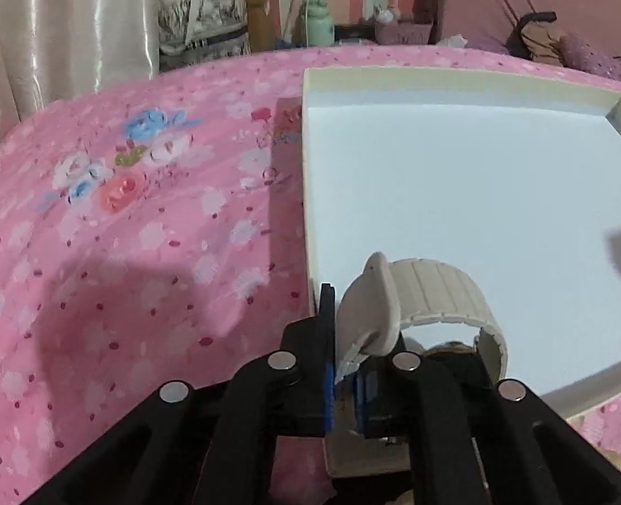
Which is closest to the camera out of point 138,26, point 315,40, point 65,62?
point 65,62

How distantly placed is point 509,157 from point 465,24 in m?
1.008

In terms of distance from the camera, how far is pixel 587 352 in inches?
5.05

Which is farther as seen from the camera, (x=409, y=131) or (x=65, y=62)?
(x=65, y=62)

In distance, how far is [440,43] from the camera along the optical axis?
0.902m

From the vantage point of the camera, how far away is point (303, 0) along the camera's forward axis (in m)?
0.908

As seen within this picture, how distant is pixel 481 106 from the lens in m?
0.235

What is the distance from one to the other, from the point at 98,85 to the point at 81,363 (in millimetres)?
556

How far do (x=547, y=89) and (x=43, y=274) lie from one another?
15.94 inches

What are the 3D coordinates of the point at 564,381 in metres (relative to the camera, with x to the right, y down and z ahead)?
(0.119, 0.067, 0.123)

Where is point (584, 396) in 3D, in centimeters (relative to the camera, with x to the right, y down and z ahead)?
(12.9, 7.6, 11.6)

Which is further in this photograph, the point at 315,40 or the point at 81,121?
the point at 315,40

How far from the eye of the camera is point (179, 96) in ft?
0.845

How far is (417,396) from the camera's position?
0.068 meters

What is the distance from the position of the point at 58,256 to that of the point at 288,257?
0.144 metres

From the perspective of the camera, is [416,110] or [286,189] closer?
[286,189]

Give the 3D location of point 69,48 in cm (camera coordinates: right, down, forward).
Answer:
(-39.4, -30.3, 37.1)

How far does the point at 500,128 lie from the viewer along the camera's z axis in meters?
0.220

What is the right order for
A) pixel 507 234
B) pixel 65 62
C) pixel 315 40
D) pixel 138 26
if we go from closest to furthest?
pixel 507 234 → pixel 65 62 → pixel 138 26 → pixel 315 40

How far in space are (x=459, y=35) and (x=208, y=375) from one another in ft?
3.778

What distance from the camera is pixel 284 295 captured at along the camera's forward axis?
0.161 m

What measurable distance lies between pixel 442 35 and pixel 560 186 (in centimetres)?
100.1

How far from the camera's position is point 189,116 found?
242mm
